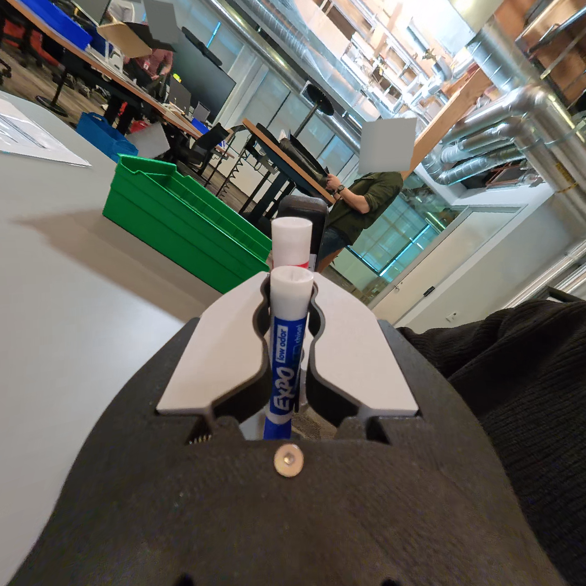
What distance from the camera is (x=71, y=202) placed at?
373 millimetres

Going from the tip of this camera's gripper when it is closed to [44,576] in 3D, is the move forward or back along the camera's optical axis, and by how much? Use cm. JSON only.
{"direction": "back", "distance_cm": 10.5}

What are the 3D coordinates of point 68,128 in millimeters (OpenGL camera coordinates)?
(-524, 383, -573)

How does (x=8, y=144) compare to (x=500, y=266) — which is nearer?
(x=8, y=144)

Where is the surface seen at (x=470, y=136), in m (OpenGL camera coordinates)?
(1.915, 1.685, -2.648)

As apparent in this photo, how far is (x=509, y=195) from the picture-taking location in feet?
9.586

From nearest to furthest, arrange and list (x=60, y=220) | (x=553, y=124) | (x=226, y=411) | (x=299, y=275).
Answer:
(x=226, y=411) → (x=299, y=275) → (x=60, y=220) → (x=553, y=124)

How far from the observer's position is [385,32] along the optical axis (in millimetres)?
3010

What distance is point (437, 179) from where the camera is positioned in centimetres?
362.9

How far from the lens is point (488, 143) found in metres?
2.429

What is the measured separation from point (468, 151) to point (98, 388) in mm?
3772

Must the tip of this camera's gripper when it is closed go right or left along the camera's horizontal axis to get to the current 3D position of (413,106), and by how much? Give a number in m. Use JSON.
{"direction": "right", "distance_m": 1.635}

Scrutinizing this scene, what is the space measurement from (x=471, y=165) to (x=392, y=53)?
211.4 cm

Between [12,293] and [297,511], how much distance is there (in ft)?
1.008

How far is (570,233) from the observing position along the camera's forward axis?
2.498 metres

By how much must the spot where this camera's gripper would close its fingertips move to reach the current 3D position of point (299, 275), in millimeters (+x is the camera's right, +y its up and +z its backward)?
(4, -1, 39)

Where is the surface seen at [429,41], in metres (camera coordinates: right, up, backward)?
(1.233, 2.268, -2.215)

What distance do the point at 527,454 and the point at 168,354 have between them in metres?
0.315

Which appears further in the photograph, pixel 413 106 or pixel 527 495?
pixel 413 106

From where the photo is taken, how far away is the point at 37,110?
0.538 meters

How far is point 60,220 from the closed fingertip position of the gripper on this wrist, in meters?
0.371

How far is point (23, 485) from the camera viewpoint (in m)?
0.143

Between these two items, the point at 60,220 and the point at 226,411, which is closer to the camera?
the point at 226,411

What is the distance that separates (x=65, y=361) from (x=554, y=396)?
1.467 feet

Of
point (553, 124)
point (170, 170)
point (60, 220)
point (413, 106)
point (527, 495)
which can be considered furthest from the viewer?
point (413, 106)

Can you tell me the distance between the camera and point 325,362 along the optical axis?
7.6 centimetres

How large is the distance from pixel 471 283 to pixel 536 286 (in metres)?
0.532
